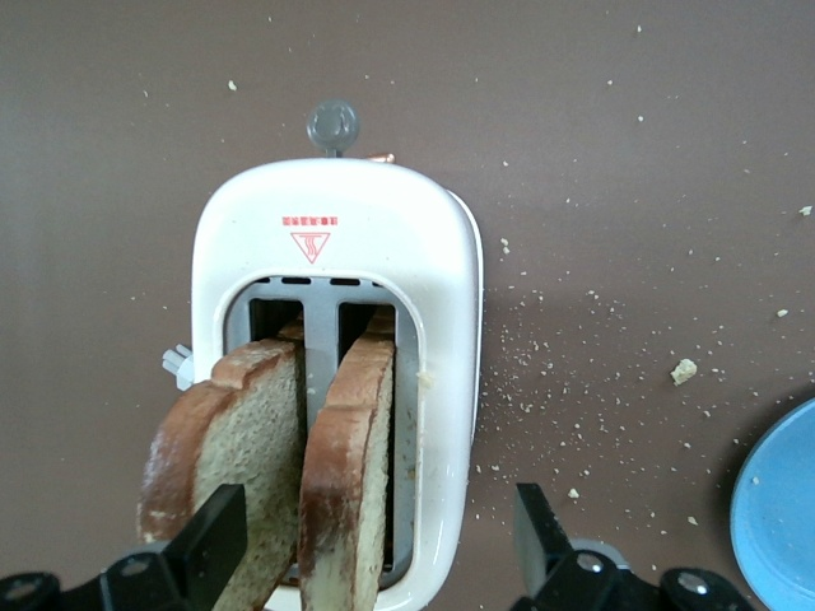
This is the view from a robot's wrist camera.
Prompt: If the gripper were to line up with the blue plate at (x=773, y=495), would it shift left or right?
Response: right

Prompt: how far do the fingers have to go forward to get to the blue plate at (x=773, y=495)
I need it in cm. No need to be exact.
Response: 18 cm

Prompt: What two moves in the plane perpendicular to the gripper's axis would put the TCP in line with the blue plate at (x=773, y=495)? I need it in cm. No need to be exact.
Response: 27 cm right, 8 cm down

